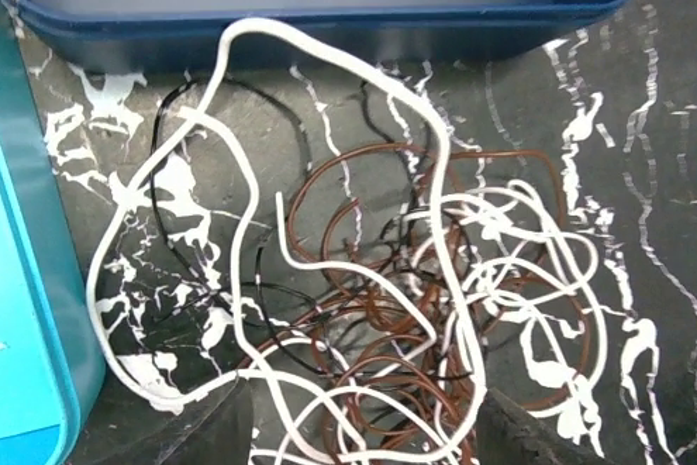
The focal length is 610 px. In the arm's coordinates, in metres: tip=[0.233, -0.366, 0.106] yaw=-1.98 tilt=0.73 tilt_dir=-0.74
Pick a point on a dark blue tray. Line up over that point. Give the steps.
Dark blue tray: pixel (124, 26)
Going straight down, the gripper lands at: (298, 328)
Error right in the image ~ -0.051 m
Error up in the image ~ 0.090 m
Image right, in the arm's axes = (cos(yaw), sin(yaw)) = (cos(-1.98), sin(-1.98)) = (-0.398, -0.917)
Image up, in the arm's axes = (-sin(yaw), cos(yaw)) = (0.917, -0.398)
Move = error right * image right + error up * image up = -0.051 * (-0.398, -0.917) + 0.090 * (0.917, -0.398) = (0.103, 0.011) m
New position = tip + move = (0.233, -0.366) + (0.103, 0.011) = (0.336, -0.355) m
Length of the move = sqrt(0.103**2 + 0.011**2) = 0.104 m
Lined up before moving (within 0.02 m)? 0.104 >= 0.02, so no
